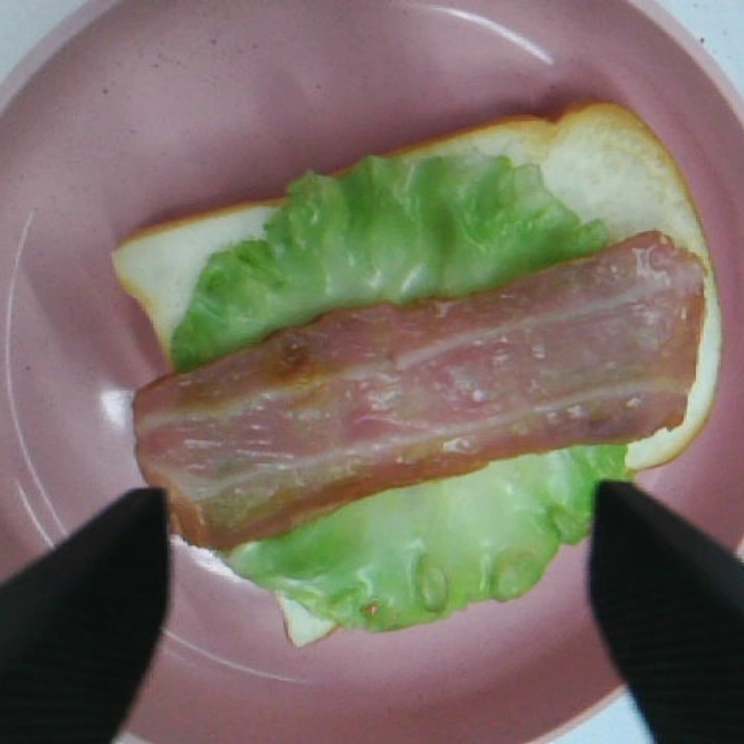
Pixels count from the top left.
So is the bread slice at x=606, y=166 closer to the fingertips, or the lettuce at x=397, y=231? -> The lettuce.
Looking at this frame, how far are the fingertips from the plate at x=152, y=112? -> 11.3 centimeters.
